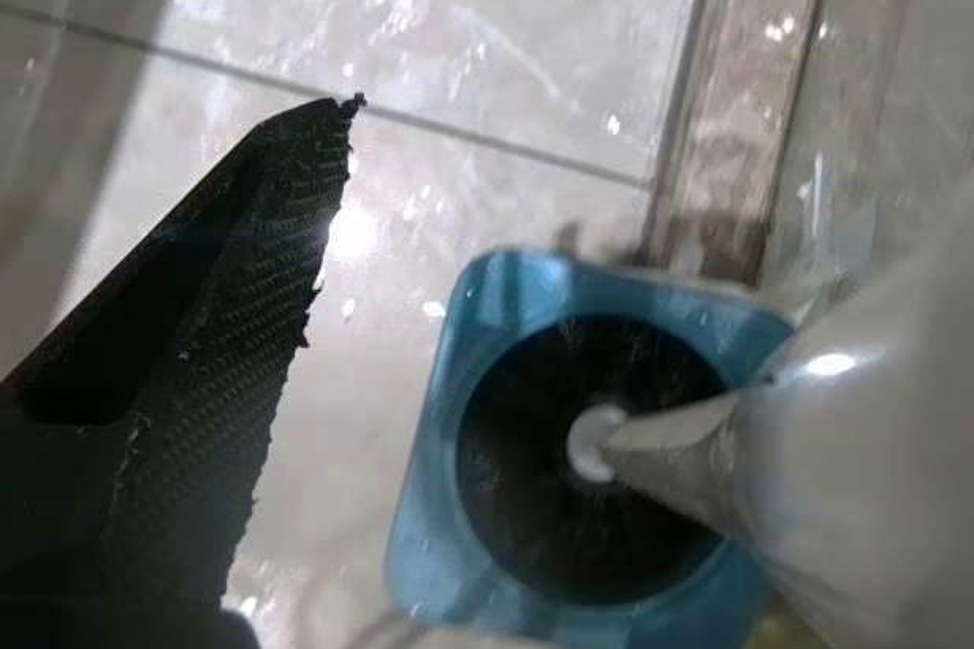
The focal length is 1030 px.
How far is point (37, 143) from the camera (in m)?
0.406
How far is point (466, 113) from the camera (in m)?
0.437
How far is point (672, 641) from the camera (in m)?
0.271
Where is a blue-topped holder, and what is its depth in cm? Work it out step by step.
Location: (544, 556)
Endpoints: (560, 647), (640, 271)
Size in the image = √((640 − 560)² + (647 − 271)²) = 384 px
Real size ≈ 10.1 cm
Depth = focal length × real size / size in the image = 1030 × 10.1 / 384 = 27.1 cm
